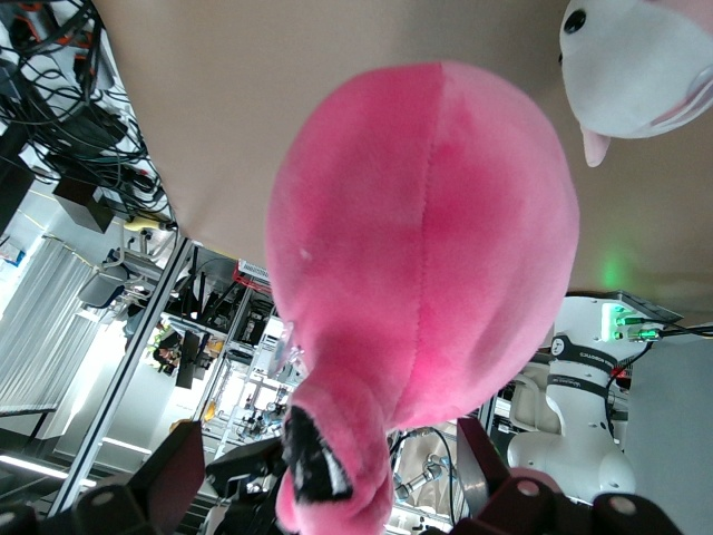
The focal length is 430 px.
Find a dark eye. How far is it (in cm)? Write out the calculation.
Pixel: (318, 457)
Opposite edges: (300, 407), (326, 502)
Span in the image = √((326 − 300)² + (502 − 407)²) = 98 px
Real span ≈ 4.6 cm
Depth = focal length × real span / span in the image = 430 × 4.6 / 98 = 20.2 cm
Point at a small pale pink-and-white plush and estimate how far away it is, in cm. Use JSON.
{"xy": [640, 67], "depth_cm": 25.9}
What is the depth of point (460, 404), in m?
0.265
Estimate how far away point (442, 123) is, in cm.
23.6
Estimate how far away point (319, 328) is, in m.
0.253
